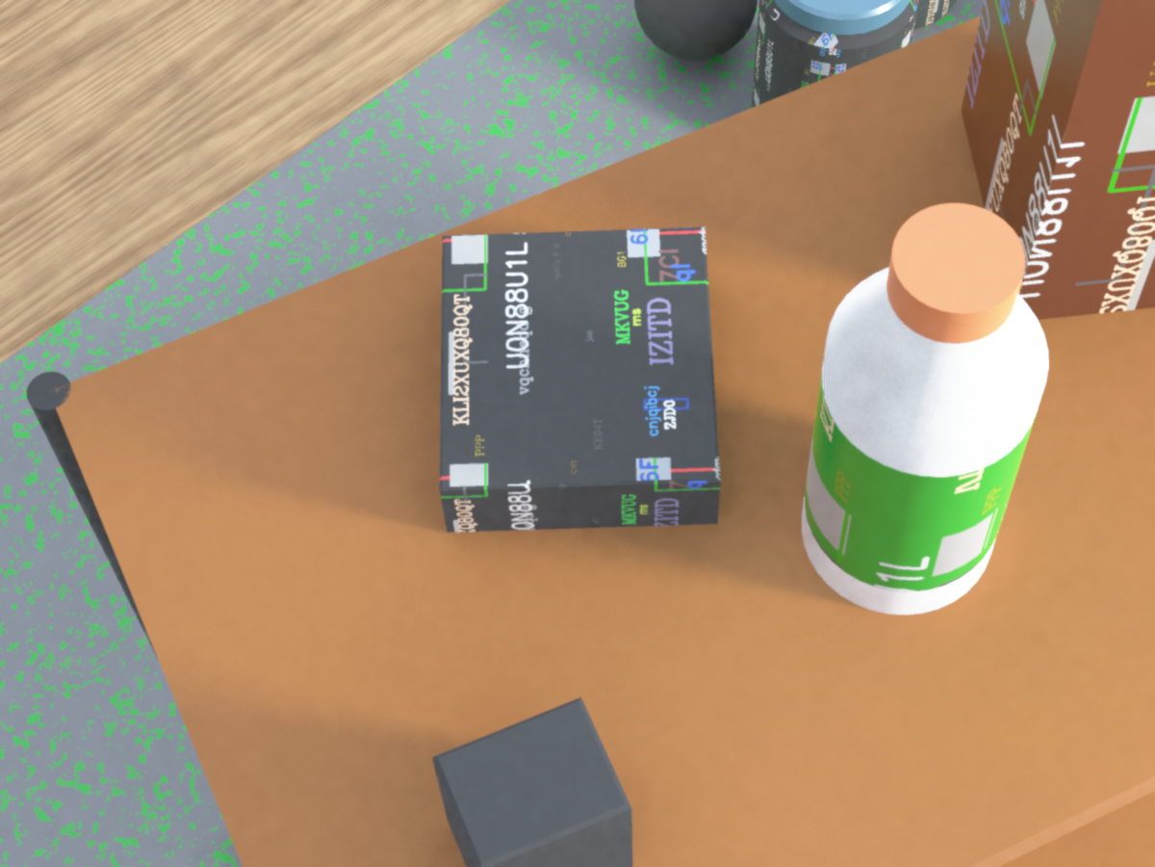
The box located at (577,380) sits 60.1 cm from the camera.
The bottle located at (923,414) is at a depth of 50.6 cm.
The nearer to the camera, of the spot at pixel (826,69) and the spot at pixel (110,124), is the spot at pixel (826,69).
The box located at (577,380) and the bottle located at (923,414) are 12.6 cm apart.
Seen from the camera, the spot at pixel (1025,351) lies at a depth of 50.8 cm.
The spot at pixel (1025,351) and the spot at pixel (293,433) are 22.4 cm apart.
